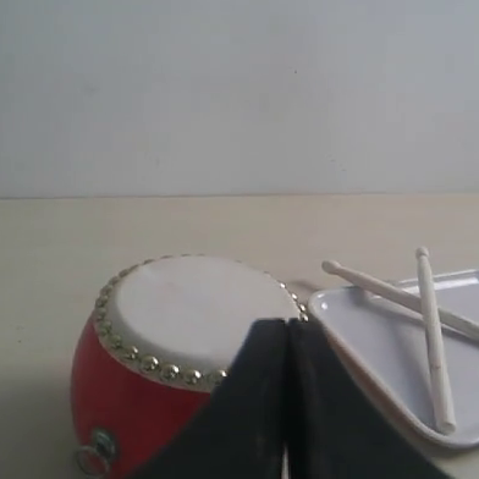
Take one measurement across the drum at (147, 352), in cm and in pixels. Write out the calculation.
Physical size ≈ 13.2 cm
Edges: (73, 422), (243, 264)
Apparent size = √((243 - 73)² + (422 - 264)²) = 232 px
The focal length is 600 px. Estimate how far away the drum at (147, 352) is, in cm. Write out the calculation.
Depth = focal length × physical size / apparent size = 600 × 13.2 / 232 = 34.1 cm
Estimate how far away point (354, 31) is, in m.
0.737
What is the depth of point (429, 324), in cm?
52.8
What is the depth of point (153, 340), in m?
0.304
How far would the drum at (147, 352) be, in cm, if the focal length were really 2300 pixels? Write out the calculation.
Depth = focal length × physical size / apparent size = 2300 × 13.2 / 232 = 130.9 cm
